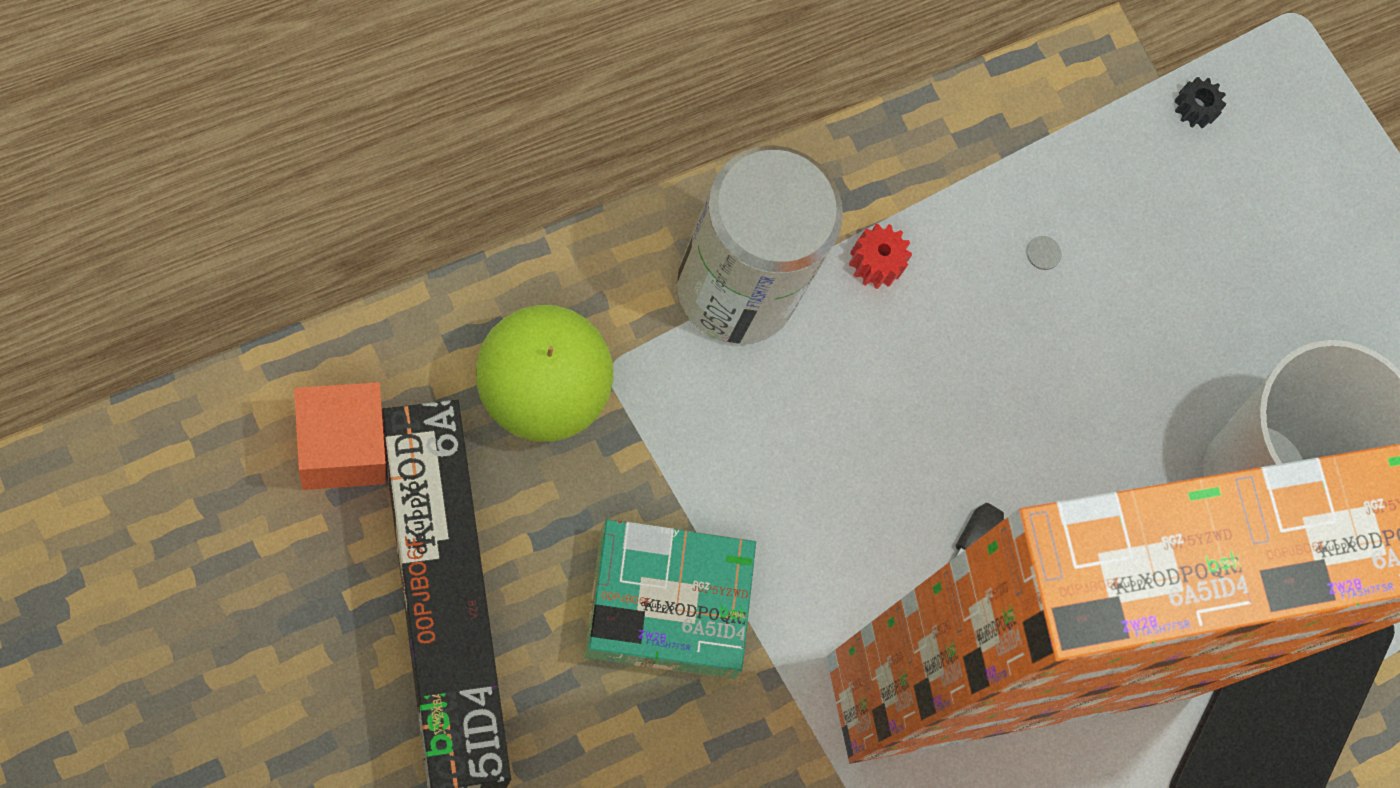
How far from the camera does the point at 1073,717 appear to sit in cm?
102.0

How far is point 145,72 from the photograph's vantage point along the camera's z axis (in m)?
1.88

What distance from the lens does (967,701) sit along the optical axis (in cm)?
81.4

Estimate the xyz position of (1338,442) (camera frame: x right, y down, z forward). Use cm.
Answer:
(34.0, 2.6, 107.3)

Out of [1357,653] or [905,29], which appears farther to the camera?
[905,29]

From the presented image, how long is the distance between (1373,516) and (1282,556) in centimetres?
4.0

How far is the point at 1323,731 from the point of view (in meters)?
1.06

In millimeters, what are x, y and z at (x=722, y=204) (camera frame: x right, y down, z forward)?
(11, -91, 968)

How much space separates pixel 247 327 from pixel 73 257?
0.17 meters

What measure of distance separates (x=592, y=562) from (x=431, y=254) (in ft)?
2.90

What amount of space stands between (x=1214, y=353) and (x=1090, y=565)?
436 mm

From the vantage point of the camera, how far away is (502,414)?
1.00 m

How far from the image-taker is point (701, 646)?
1.00m

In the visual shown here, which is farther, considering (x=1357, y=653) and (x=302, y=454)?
(x=1357, y=653)

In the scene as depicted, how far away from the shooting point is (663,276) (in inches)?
42.69

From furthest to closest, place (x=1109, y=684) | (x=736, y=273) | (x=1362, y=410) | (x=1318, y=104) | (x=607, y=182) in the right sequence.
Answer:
(x=607, y=182)
(x=1318, y=104)
(x=1362, y=410)
(x=736, y=273)
(x=1109, y=684)

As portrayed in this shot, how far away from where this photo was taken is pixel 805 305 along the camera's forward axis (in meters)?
1.09
